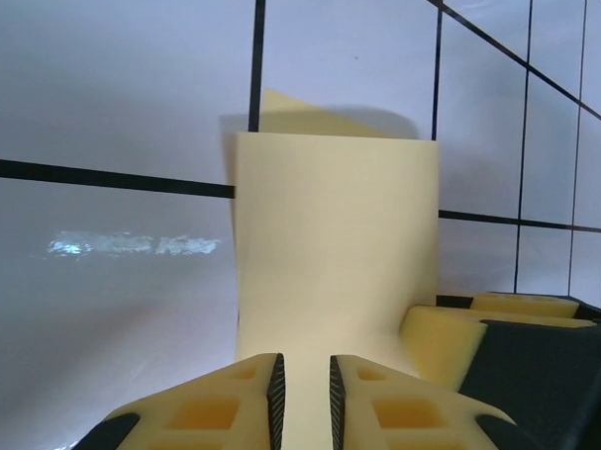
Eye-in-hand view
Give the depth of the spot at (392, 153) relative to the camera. Close to 16.1 centimetres.
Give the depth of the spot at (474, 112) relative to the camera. Close to 21.1 centimetres.
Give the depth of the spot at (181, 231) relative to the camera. Close to 11.3 centimetres.
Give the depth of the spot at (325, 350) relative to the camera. Close to 14.8 centimetres.
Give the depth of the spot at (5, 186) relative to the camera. Close to 8.7 centimetres.
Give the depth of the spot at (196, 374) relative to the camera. Close to 11.7 centimetres.
